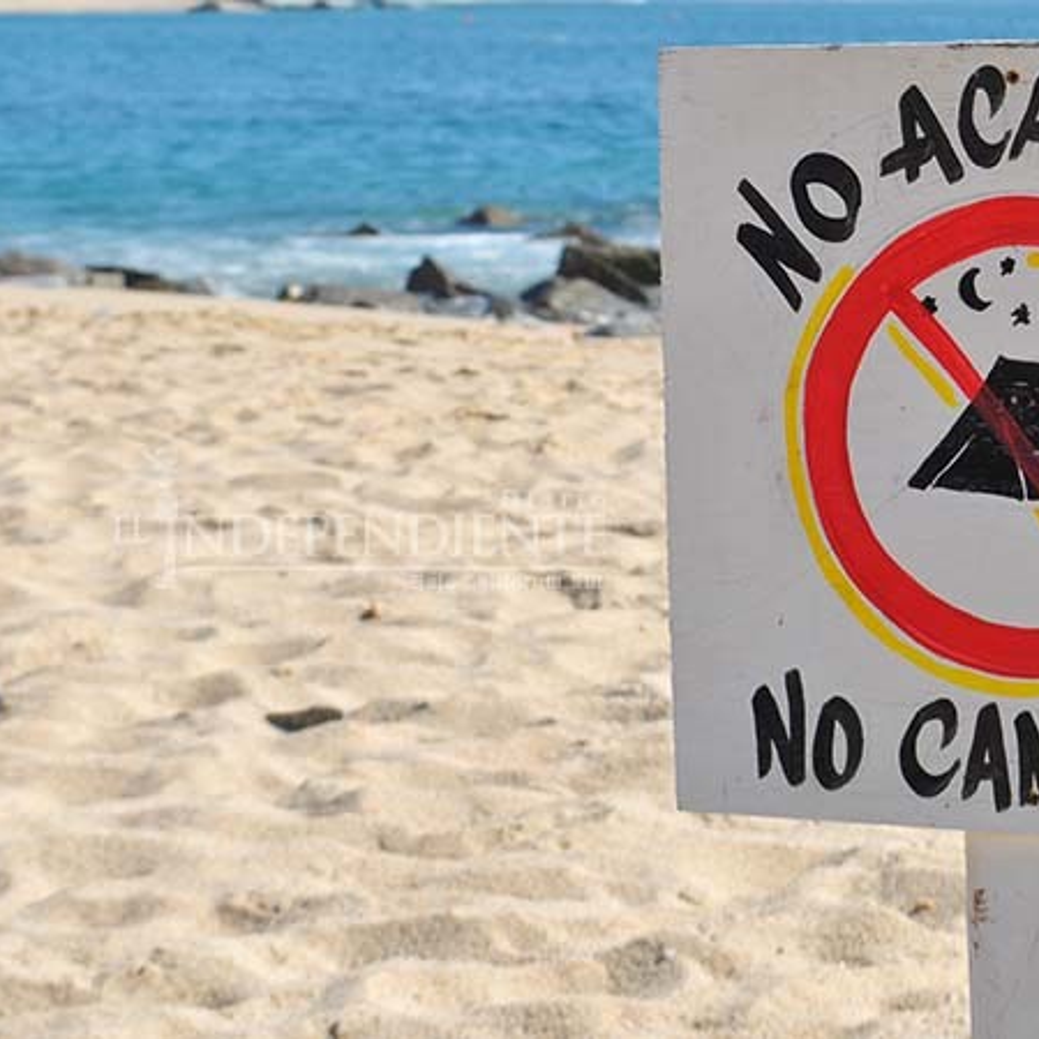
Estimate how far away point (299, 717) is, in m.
3.633
